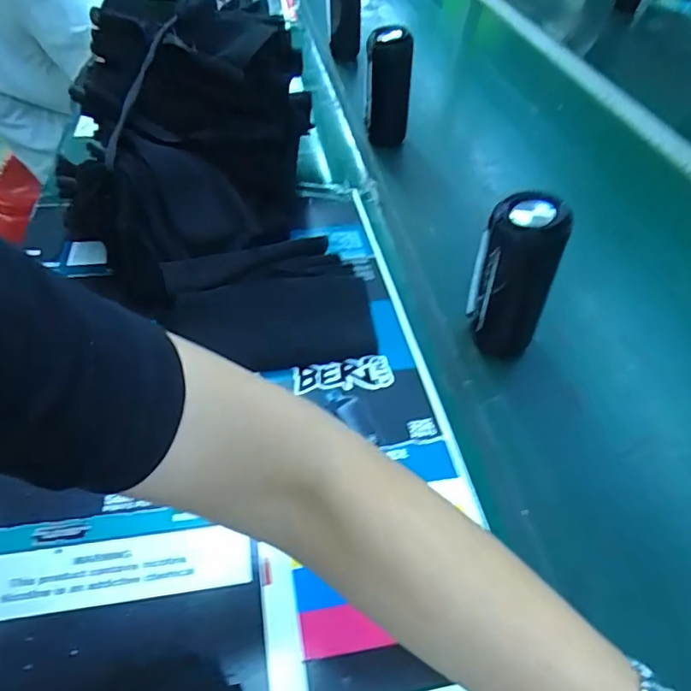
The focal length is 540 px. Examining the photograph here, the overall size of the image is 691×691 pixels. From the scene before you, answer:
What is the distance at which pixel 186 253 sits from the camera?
481mm

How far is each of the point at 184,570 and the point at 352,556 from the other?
0.147m

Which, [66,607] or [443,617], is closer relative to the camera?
[443,617]

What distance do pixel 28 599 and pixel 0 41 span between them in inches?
33.84

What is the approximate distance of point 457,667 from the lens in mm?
246

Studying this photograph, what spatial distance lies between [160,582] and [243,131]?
1.235ft

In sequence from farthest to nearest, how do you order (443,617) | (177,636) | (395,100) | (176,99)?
(395,100) > (176,99) > (177,636) > (443,617)

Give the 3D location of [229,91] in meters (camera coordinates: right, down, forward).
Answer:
(-0.098, -0.216, 0.460)

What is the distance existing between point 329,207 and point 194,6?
254 millimetres

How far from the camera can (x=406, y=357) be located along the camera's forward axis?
1.584 ft

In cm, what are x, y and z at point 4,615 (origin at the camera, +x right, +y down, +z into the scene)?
(-20.0, 15.8, 31.7)

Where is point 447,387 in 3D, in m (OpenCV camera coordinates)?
(0.090, 0.037, 0.476)

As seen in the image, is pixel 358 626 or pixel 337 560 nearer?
pixel 337 560

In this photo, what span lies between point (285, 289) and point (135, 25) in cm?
24.6

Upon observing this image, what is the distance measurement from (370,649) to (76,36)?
2.747ft

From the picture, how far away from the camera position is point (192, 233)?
482mm

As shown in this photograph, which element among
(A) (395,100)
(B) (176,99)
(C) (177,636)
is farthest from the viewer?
(A) (395,100)

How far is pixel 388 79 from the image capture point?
718 mm

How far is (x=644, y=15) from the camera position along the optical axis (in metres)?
1.301

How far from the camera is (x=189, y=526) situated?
0.364m

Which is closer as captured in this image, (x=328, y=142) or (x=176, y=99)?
(x=176, y=99)

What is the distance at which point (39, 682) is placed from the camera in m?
0.293

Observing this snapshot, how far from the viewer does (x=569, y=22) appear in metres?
1.644
